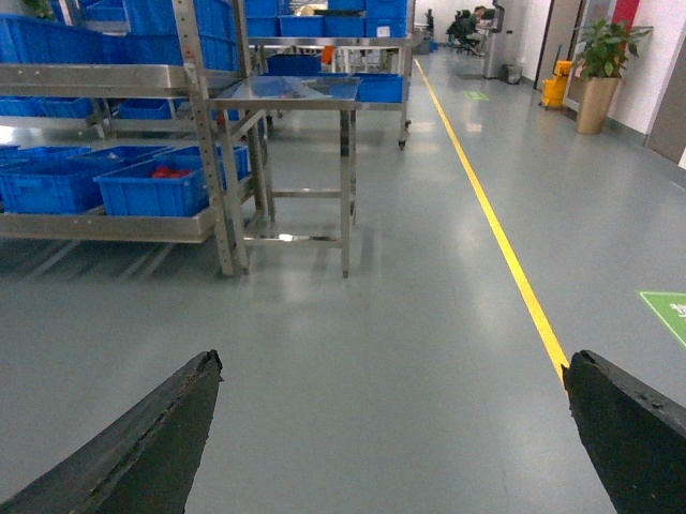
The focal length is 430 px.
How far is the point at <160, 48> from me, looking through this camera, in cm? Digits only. 181.0
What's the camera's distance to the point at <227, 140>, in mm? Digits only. 1665
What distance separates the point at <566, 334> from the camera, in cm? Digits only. 161.7
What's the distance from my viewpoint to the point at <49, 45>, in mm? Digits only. 1551
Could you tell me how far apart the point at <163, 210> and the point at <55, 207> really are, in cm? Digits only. 47.8
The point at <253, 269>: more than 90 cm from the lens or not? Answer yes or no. yes
